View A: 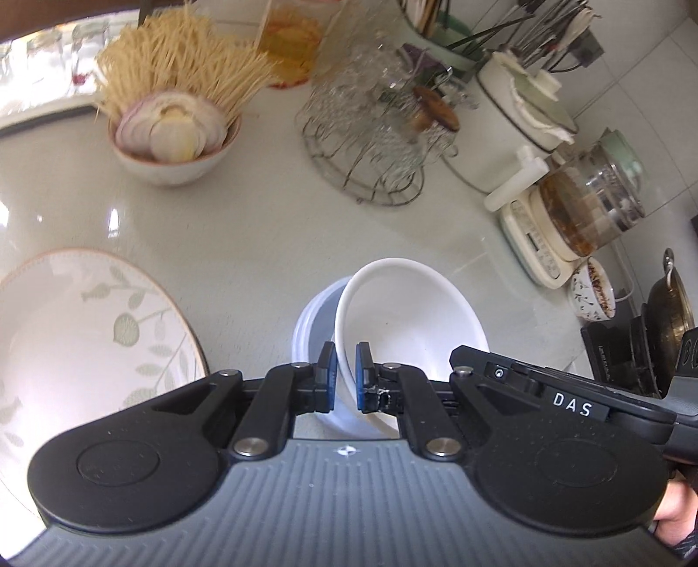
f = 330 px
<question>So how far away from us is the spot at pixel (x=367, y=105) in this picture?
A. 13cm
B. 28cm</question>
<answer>B.</answer>
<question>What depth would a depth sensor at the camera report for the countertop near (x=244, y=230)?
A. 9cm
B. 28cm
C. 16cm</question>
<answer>B.</answer>
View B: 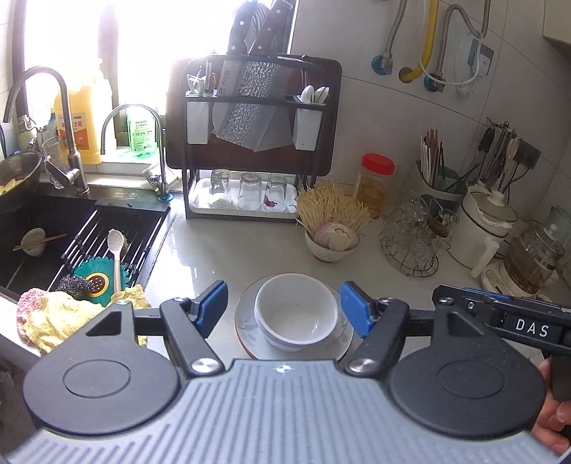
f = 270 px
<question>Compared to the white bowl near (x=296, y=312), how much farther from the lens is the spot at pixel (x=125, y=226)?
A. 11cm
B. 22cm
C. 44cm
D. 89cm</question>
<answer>B.</answer>
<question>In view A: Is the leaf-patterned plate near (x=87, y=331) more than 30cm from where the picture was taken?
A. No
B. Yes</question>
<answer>A.</answer>
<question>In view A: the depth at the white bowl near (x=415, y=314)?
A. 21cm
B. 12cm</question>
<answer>A.</answer>
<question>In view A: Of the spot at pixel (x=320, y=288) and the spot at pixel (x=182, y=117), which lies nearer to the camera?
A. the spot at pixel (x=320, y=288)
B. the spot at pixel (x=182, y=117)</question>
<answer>B.</answer>
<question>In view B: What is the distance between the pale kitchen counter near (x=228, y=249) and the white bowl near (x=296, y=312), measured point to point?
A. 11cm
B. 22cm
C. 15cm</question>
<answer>B.</answer>
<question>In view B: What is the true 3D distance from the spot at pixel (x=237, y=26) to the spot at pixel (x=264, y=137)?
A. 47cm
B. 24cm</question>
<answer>B.</answer>
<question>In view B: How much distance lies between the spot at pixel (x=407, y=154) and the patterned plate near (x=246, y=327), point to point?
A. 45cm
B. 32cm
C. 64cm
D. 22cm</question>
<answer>C.</answer>
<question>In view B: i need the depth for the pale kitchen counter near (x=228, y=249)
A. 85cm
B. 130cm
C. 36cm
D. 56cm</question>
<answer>D.</answer>
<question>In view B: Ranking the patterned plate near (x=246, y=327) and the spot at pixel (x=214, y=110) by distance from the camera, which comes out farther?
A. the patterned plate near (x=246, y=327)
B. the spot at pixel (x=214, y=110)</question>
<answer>B.</answer>
